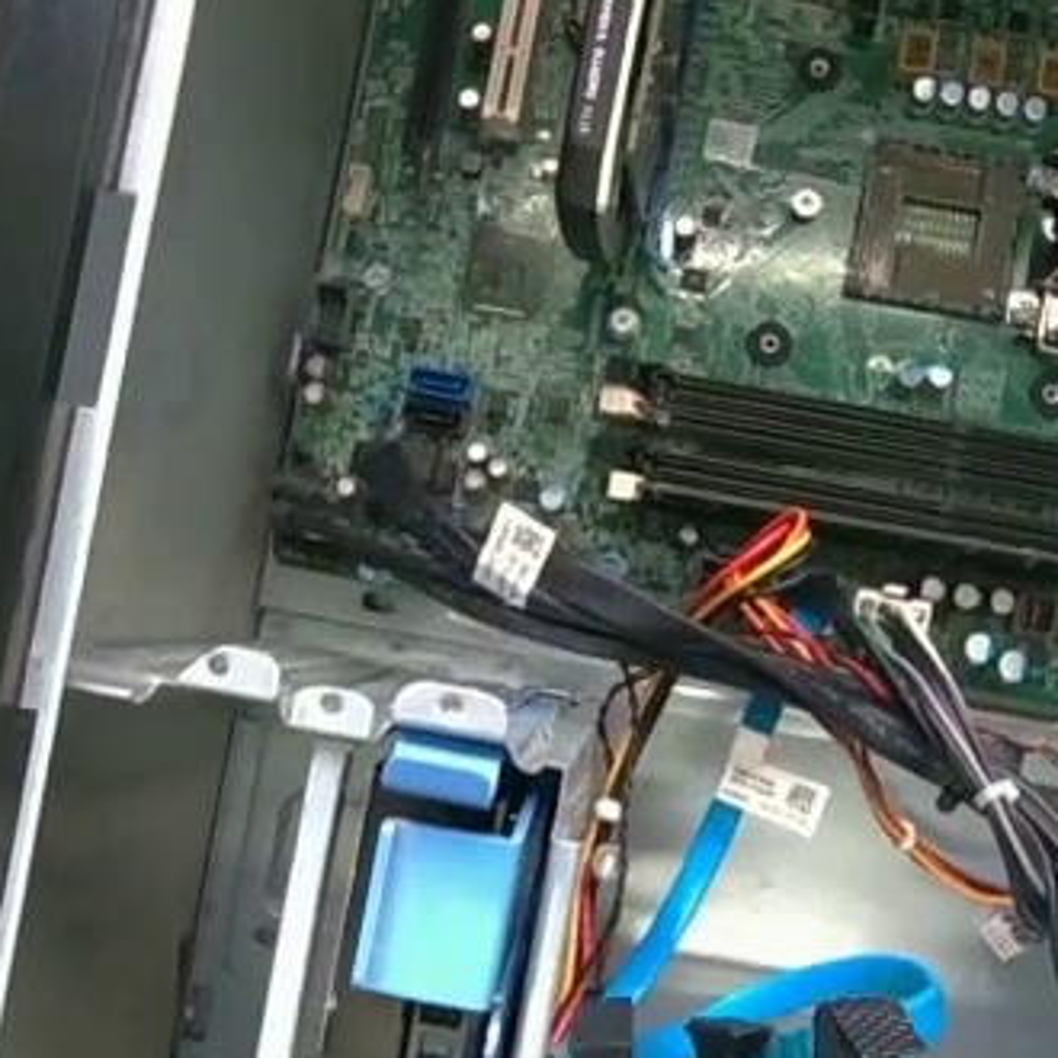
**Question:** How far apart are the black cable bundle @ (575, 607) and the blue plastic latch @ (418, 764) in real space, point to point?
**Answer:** 80 mm

